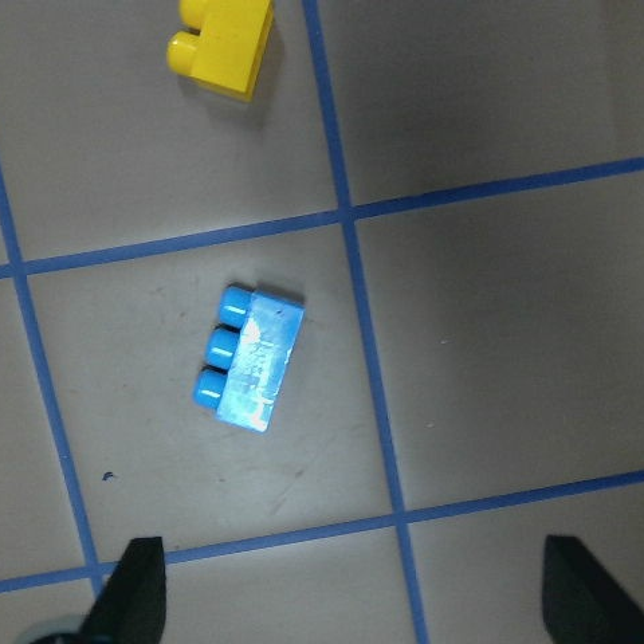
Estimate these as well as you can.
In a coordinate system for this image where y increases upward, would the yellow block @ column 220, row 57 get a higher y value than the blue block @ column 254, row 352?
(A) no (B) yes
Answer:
B
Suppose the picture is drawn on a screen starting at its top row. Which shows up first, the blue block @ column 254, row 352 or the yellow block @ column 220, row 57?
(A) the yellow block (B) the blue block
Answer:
A
